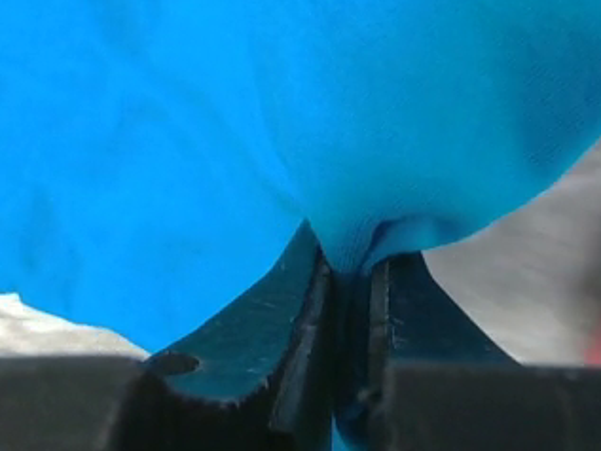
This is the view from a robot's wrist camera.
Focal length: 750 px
<question>Quick sanity check: the spot at pixel <247, 171> more than 10 cm out from the camera? Yes or no?</question>
<answer>yes</answer>
<question>Would you say the spot at pixel <97, 103> sits under 14 cm away from the camera? Yes or no?</question>
<answer>no</answer>
<question>Now determine: the spot at pixel <465, 448> or the spot at pixel <592, 290>, which is farther from the camera?</question>
<answer>the spot at pixel <592, 290></answer>
<question>Which is nearer to the camera, would you say: the spot at pixel <171, 57> or the spot at pixel <0, 330>?</question>
<answer>the spot at pixel <171, 57></answer>
<question>How far does the spot at pixel <171, 57> sit from the spot at pixel <465, 448>?</question>
<answer>~21.9 cm</answer>
<question>What distance separates the spot at pixel <86, 40> from the camera?</question>
<answer>~24.6 cm</answer>
<question>How long would a straight line from the spot at pixel <86, 40> to the spot at pixel <592, 290> be?</question>
<answer>~20.8 cm</answer>
